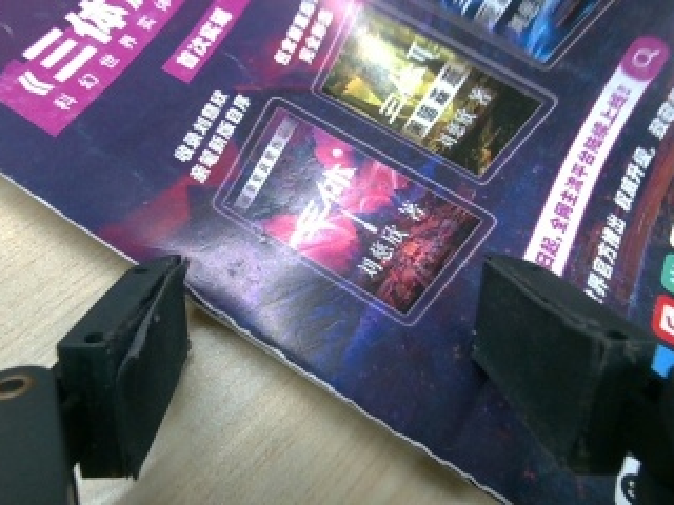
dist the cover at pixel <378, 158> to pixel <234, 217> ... 5.0 centimetres
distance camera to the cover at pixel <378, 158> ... 14.8 centimetres
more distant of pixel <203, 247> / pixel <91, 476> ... pixel <203, 247>
